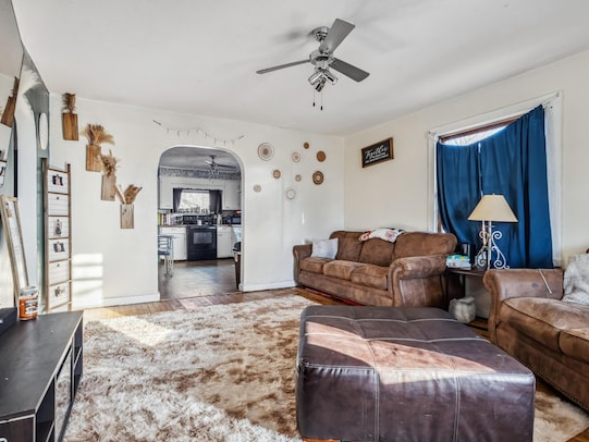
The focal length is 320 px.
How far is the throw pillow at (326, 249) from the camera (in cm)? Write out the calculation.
Opposite edges: (311, 249), (338, 249)
True size: about 39.3 cm
Size in the image = 338 - 311 = 27 px
Distance = focal length * true size / size in the image = 320 * 39.3 / 27 = 465.8 cm
